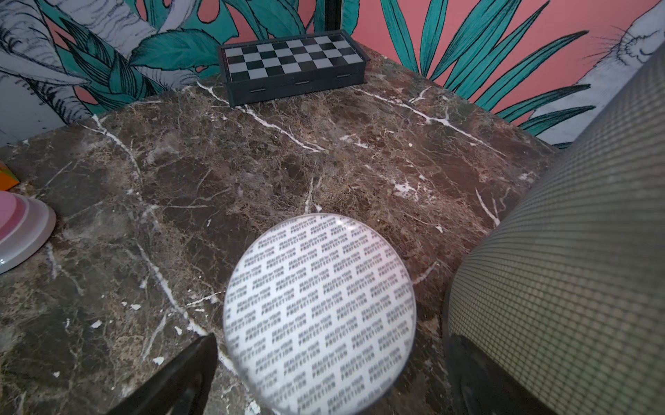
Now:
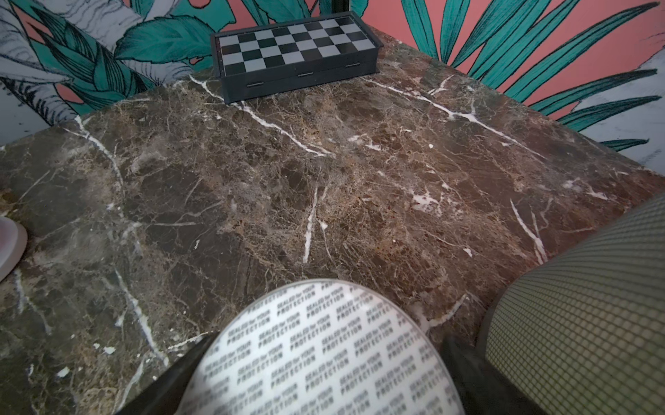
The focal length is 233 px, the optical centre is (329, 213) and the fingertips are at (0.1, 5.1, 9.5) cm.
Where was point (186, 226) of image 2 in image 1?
[199, 208]
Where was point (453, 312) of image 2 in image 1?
[426, 275]
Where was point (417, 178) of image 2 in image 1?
[398, 170]
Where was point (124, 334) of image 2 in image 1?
[147, 294]
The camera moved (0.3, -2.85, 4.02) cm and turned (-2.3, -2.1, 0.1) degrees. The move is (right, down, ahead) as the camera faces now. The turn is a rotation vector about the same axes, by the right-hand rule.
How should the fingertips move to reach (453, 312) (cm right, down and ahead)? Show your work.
In image 1: (426, 275)
Lens distortion: small
Corrected for the turn = (426, 275) rotated by (2.3, 2.1, -0.1) degrees = (435, 266)
Disparity in y = 266 - 312 = -46 px
Pixels from centre = 266 - 213 = 53 px
Depth = (focal length * move down - pixels from centre * move ahead) / disparity = (233 * (-2.85) - 53 * 4.02) / (-46) = (-664.05 - 213.06) / (-46) = -877.11 / (-46) = 19.1 cm
Right of the camera ~ 10.2 cm
Down from the camera ~ 7.6 cm
From the fingertips = (right, down, depth) - fingertips = (10.2, 7.6, 19.1) - (0.1, 5.1, 9.5) = (10.1, 2.5, 9.6) cm
Between the fingers? no
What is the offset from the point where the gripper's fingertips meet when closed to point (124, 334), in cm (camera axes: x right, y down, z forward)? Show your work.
In image 1: (147, 294)
Lens distortion: small
Corrected for the turn = (147, 294) rotated by (2.3, 2.1, -0.1) degrees = (163, 282)
Disparity in y = 282 - 334 = -52 px
Pixels from centre = 282 - 213 = 69 px
Depth = (focal length * move down - pixels from centre * move ahead) / disparity = (233 * (-2.85) - 69 * 4.02) / (-52) = (-664.05 - 277.38) / (-52) = -941.43 / (-52) = 18.1 cm
Right of the camera ~ -16.0 cm
Down from the camera ~ 8.8 cm
From the fingertips = (right, down, depth) - fingertips = (-16.0, 8.8, 18.1) - (0.1, 5.1, 9.5) = (-16.1, 3.7, 8.6) cm
Between the fingers? no
